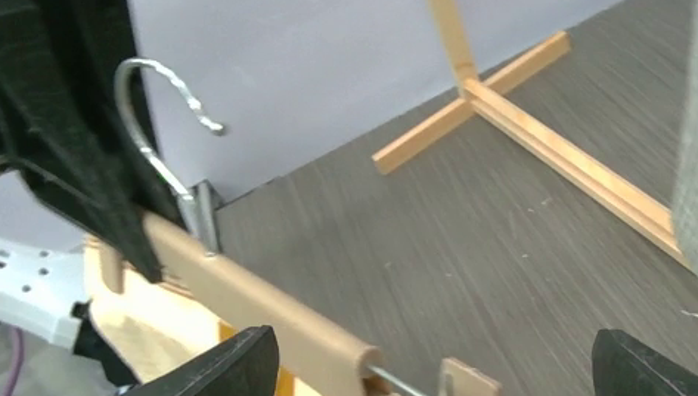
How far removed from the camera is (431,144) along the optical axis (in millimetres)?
737

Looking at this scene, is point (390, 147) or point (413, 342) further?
point (390, 147)

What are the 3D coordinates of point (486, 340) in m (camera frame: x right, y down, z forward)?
(0.117, 0.121, 0.525)

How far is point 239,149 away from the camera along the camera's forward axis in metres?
0.84

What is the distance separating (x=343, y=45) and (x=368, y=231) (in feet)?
0.80

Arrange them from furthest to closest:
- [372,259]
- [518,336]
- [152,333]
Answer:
[372,259]
[518,336]
[152,333]

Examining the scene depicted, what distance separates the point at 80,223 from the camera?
31.4 cm

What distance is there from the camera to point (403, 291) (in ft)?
1.98

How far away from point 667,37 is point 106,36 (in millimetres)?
626

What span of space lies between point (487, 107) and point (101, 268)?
0.47 metres

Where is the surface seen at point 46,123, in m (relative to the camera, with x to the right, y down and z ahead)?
(-0.118, -0.028, 0.276)

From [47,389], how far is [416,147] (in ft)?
1.57

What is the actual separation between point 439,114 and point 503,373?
0.34 m

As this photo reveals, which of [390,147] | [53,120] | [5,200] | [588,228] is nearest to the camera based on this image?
[53,120]

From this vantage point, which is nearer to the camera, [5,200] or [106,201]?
[106,201]

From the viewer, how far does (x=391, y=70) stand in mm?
827

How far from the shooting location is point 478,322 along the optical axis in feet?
1.77

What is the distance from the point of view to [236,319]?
23.3 centimetres

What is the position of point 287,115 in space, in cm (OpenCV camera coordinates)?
(-7.3, -10.0, 82.9)

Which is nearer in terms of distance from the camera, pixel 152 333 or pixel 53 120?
pixel 53 120

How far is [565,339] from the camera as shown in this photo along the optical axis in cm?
49.3

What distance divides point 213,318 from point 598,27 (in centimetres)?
64.2

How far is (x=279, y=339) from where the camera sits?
0.694 ft
